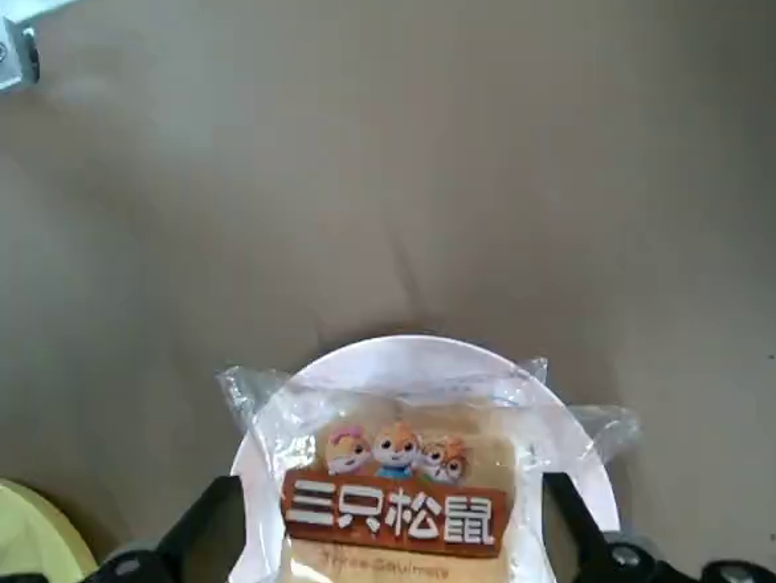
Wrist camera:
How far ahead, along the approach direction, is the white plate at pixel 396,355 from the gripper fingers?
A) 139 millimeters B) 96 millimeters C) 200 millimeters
B) 96 millimeters
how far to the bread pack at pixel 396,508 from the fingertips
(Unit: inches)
0.5 inches
